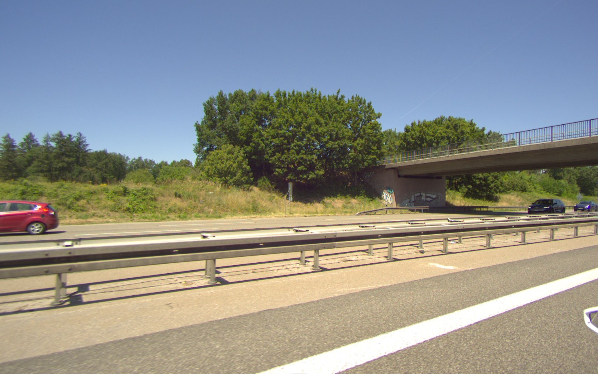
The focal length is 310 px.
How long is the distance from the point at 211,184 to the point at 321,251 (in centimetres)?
2454

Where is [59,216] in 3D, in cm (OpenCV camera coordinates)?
(-1044, 113, 1326)

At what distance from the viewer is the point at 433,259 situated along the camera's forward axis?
6.71 metres

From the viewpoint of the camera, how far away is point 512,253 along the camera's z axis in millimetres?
7572

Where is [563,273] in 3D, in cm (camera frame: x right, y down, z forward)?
(486, 150, 570)

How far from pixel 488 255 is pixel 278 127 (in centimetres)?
3401

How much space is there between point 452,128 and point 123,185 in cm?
5172

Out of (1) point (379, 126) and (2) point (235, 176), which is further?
(1) point (379, 126)

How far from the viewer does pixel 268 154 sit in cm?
3798

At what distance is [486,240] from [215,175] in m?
31.0

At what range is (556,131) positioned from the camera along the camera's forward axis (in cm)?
2790

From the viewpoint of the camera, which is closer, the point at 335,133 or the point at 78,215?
the point at 78,215

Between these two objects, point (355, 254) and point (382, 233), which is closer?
point (382, 233)

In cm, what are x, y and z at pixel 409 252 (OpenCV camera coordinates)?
(262, 148, 744)

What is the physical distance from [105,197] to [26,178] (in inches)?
212

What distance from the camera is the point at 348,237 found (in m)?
5.94

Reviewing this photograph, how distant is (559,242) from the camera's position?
952cm

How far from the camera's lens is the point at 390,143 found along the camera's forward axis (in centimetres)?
6878

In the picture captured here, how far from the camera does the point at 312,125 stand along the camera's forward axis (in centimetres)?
3676

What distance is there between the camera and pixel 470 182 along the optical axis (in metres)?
55.3

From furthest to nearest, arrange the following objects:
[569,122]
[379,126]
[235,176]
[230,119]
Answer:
[379,126] → [230,119] → [235,176] → [569,122]

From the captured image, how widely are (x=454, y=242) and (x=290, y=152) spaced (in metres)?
28.3

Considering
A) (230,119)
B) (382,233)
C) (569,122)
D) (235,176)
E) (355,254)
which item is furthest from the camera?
(230,119)
